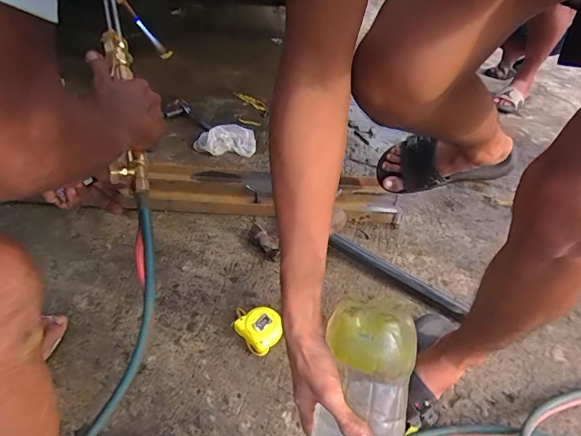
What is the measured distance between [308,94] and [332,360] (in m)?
0.26

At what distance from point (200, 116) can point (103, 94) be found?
0.92 meters

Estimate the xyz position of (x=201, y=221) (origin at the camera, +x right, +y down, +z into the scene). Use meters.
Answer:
(-0.223, 0.008, 1.000)

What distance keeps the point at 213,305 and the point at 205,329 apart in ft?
0.18

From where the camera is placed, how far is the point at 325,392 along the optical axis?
1.276 feet

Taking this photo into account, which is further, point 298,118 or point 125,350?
point 125,350

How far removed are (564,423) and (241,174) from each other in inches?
35.85

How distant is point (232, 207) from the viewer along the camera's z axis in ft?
3.39

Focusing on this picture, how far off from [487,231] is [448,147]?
40.7 cm

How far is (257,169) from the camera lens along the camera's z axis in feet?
3.88

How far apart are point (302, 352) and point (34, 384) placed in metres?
0.25

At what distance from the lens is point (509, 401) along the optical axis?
2.288ft

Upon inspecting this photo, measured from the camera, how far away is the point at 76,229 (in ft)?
3.12

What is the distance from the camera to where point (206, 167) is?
1183 mm

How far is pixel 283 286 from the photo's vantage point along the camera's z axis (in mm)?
404

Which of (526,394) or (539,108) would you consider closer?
(526,394)

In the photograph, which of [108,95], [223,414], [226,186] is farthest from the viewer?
[226,186]

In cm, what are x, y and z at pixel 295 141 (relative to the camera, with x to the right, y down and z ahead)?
(0.4, -6.9, 35.9)

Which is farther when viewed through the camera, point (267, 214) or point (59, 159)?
point (267, 214)

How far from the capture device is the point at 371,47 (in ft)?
1.27

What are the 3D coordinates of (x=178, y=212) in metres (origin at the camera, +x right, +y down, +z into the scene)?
(-0.285, -0.014, 1.010)

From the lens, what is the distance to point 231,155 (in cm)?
123.7

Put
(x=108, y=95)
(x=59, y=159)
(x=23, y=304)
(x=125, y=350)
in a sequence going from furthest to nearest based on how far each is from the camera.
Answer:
(x=125, y=350)
(x=108, y=95)
(x=23, y=304)
(x=59, y=159)
